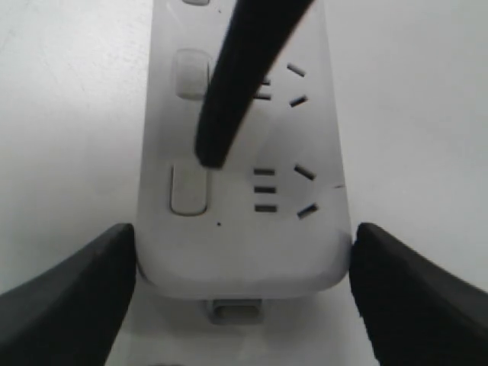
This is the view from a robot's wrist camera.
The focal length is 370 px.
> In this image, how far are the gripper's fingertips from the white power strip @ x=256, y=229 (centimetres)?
about 1.5cm
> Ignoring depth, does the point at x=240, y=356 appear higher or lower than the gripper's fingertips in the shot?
lower
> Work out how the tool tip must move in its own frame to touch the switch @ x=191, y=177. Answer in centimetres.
left 1.8cm, up 2.8cm, forward 0.6cm
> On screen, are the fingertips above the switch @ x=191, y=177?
no
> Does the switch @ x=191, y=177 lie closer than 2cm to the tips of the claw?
no
